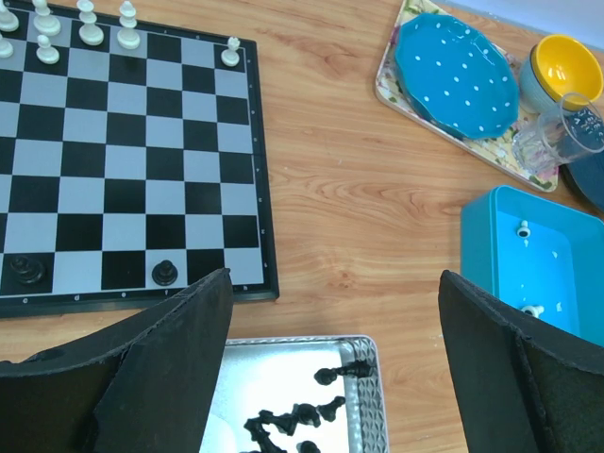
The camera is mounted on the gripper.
Which way, up or down in the image, would the silver tray @ 268,365 have to slide to end up at the black pawn @ 26,266?
up
In this image, would the silver tray @ 268,365 be right or left of the black pawn @ 26,266?
right
Relative to the silver tray @ 268,365, is the board @ 99,162 on the left or the right in the image?
left
In the picture, does the path from the silver tray @ 268,365 to the board @ 99,162 go down or up?
up
